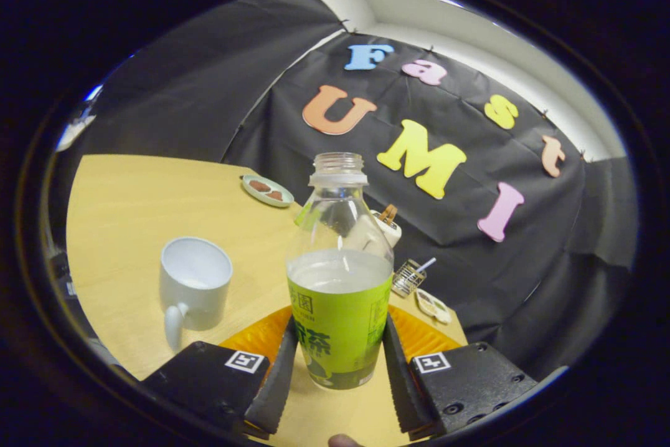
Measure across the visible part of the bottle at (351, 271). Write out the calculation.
Real span ≈ 5.8 cm
Endpoints: (287, 267), (392, 274)
Span in the image = √((392 - 287)² + (274 - 267)²) = 105 px
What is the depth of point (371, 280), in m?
0.098
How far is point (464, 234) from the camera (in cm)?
73.3
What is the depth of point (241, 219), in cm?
47.9
